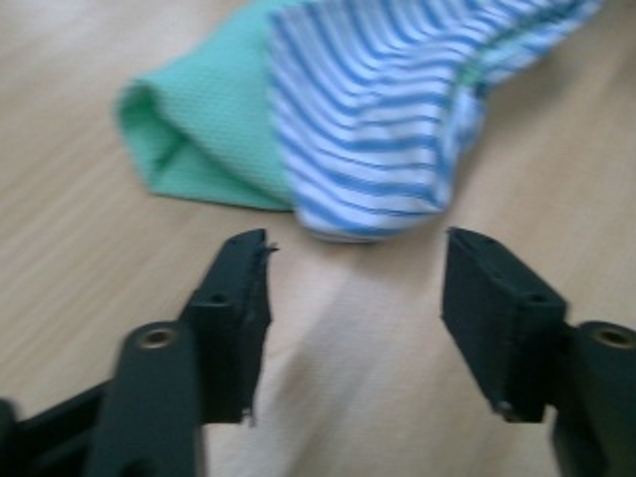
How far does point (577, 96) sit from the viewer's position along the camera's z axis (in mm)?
188

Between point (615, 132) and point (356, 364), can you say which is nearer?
point (356, 364)

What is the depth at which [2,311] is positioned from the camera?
6.03 inches

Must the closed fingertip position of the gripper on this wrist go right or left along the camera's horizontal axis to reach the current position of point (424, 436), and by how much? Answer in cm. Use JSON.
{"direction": "right", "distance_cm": 2.3}

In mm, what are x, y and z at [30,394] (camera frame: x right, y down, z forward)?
(-93, 51, 137)

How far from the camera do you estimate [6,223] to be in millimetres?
174

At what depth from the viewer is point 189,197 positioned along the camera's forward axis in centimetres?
17.1

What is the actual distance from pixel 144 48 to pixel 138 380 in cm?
21.7

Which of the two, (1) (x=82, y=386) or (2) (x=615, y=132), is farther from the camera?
(2) (x=615, y=132)

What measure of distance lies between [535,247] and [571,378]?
98 mm

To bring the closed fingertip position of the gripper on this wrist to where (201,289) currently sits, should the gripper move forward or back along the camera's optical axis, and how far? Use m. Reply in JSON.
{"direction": "back", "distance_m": 0.037}

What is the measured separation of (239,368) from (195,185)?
11.3cm

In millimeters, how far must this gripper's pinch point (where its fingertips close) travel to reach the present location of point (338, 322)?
36

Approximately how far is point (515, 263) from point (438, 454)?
0.227ft

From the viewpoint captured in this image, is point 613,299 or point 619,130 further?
point 619,130

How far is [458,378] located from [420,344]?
0.01 m

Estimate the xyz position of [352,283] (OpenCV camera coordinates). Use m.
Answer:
(0.012, 0.016, 0.150)

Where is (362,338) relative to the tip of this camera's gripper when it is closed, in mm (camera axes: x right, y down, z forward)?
(6, 25, 26)

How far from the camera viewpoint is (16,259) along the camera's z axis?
6.46 inches

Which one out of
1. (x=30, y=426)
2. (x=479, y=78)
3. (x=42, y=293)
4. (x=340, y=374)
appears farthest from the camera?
(x=479, y=78)

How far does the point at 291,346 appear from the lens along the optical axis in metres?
0.14

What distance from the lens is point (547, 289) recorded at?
73 mm

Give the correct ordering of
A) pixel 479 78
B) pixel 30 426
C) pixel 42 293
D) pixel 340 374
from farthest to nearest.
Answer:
pixel 479 78 → pixel 42 293 → pixel 340 374 → pixel 30 426

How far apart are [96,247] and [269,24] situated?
11.5 centimetres

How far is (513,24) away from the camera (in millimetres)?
189

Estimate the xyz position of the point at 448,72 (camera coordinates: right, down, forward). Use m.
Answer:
(0.052, -0.066, 0.171)

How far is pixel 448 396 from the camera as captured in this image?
129 millimetres
